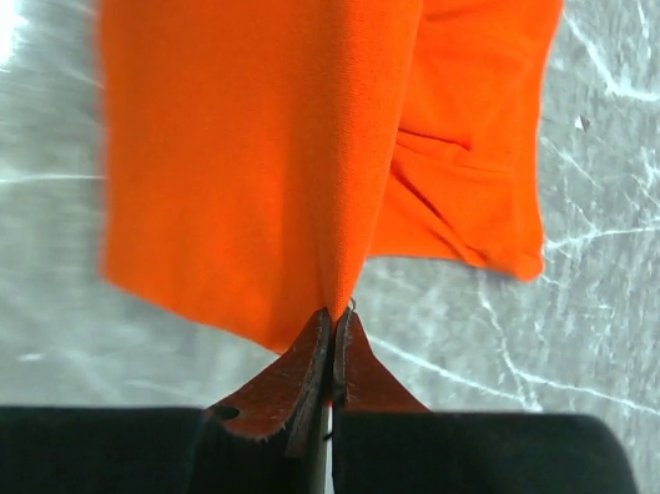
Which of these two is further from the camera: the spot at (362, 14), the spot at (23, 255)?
the spot at (23, 255)
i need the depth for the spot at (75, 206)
0.249 m
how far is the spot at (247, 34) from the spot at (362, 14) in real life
0.050 m
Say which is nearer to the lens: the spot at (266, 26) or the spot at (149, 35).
the spot at (266, 26)
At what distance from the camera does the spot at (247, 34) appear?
0.189 m
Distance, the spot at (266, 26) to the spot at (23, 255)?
0.164 m
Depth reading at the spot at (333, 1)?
0.162 m
